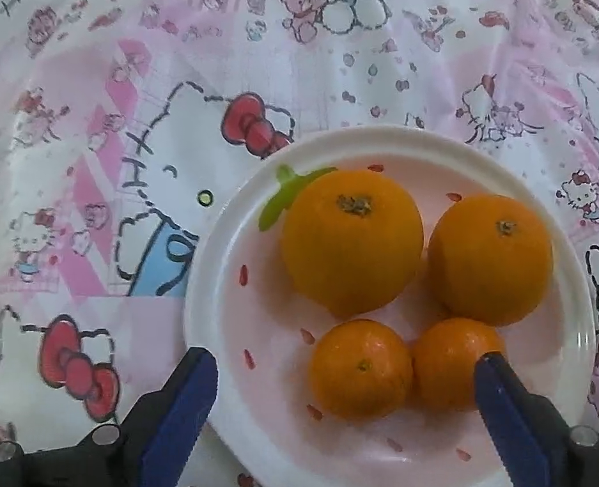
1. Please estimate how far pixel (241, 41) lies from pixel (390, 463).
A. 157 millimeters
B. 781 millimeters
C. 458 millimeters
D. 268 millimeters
D
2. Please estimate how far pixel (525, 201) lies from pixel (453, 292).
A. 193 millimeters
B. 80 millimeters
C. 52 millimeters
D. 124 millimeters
B
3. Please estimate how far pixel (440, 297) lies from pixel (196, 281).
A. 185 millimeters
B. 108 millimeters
B
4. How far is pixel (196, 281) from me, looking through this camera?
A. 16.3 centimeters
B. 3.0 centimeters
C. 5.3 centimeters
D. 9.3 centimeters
A
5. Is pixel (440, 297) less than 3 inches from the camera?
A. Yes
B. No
B
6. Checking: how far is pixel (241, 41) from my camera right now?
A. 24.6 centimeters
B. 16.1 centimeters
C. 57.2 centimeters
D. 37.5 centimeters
A
